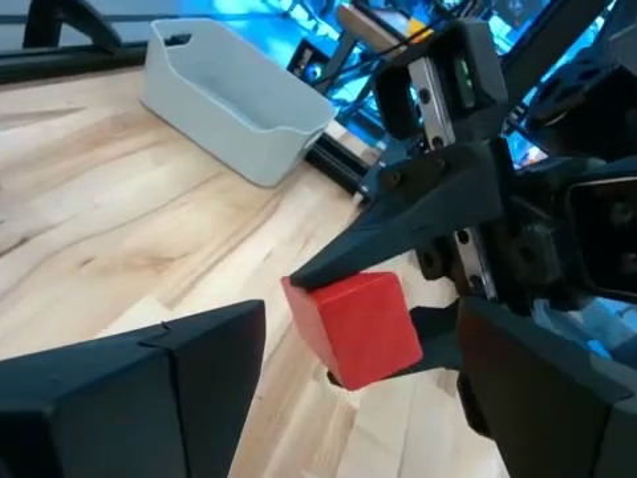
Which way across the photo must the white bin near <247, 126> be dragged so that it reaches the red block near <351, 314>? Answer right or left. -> Right
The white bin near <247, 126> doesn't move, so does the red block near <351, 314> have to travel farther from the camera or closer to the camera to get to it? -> Farther
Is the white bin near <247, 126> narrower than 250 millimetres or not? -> Yes
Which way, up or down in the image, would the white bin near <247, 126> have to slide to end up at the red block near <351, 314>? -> Down
